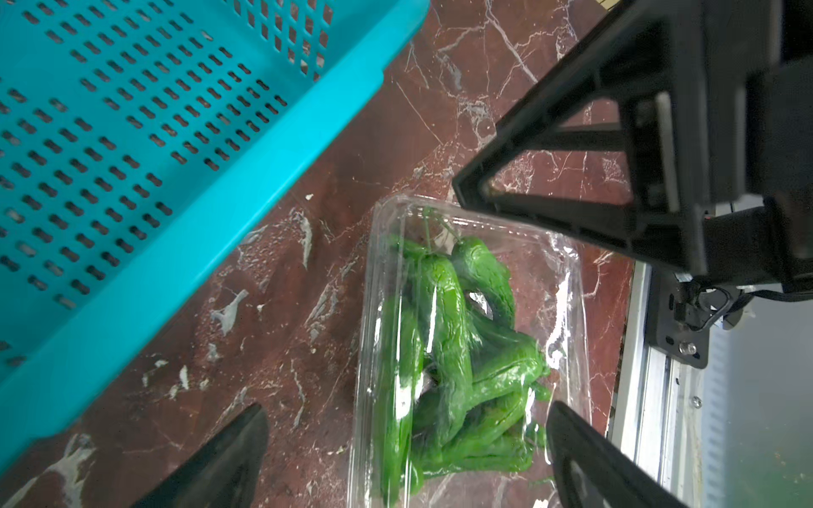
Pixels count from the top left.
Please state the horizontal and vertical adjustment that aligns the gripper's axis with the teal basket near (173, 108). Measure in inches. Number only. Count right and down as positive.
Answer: -5.8, -3.3
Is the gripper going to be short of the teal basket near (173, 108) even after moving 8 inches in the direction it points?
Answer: No.
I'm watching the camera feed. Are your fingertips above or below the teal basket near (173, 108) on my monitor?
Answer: Below.
